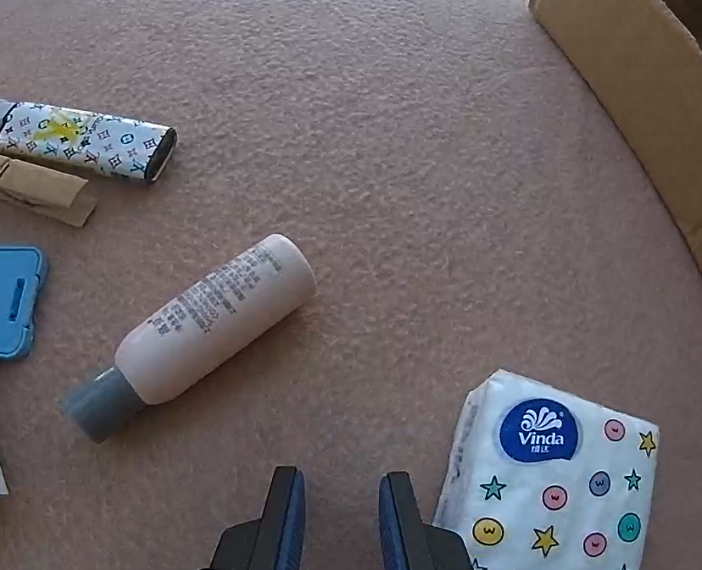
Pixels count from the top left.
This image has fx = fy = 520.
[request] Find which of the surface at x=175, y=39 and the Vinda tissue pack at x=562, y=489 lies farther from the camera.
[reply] surface at x=175, y=39
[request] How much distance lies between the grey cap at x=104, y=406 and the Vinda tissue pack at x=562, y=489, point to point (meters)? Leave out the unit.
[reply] 0.112
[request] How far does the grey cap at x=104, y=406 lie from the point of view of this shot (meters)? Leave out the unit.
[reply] 0.114
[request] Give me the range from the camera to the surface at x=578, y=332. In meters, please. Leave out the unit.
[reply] 0.160
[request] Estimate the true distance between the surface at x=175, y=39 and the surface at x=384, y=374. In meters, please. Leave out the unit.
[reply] 0.163
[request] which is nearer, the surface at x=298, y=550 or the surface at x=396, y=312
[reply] surface at x=298, y=550
